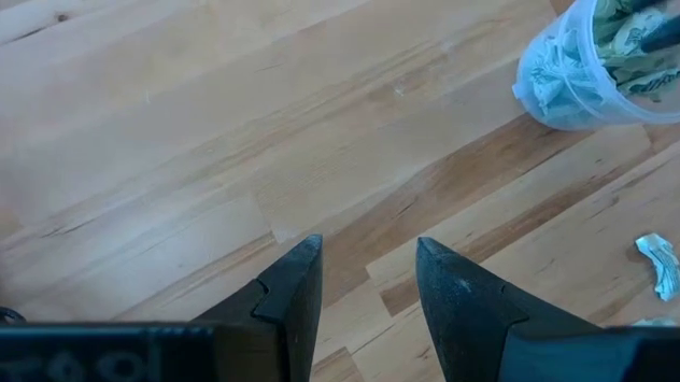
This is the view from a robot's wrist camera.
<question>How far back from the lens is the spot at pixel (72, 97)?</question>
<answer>23.4 centimetres, roughly.</answer>
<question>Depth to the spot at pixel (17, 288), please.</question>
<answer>It's roughly 22.3 centimetres from the lens.</answer>
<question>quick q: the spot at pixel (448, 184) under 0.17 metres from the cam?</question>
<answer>no</answer>
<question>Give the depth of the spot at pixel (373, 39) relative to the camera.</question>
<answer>The spot at pixel (373, 39) sits about 27.1 centimetres away.</answer>
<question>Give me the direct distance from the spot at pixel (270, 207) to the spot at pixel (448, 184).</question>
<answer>I'd say 13.8 centimetres.</answer>
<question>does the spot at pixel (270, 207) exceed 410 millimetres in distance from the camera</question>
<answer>no</answer>
